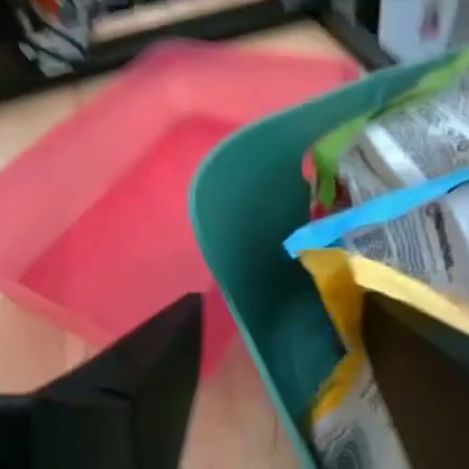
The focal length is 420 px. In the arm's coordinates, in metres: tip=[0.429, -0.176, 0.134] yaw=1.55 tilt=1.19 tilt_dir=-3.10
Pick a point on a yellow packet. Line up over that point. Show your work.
Yellow packet: pixel (345, 297)
Spot straight below the gripper: (293, 399)
Gap right in the image ~ 0.016 m
Gap up in the image ~ 0.001 m
Image right, in the arm's axes = (cos(yaw), sin(yaw)) = (cos(1.55), sin(1.55)) = (0.021, 1.000)
Image up, in the arm's axes = (-sin(yaw), cos(yaw)) = (-1.000, 0.021)
Move = gap right * image right + gap up * image up = 0.016 * (0.021, 1.000) + 0.001 * (-1.000, 0.021) = (-0.001, 0.016) m
Target = tip + move = (0.429, -0.176) + (-0.001, 0.016) = (0.428, -0.160) m
Length of the move = sqrt((-0.001)**2 + 0.016**2) = 0.016 m
Lined up to begin with (within 0.02 m)? 0.016 < 0.02, so yes
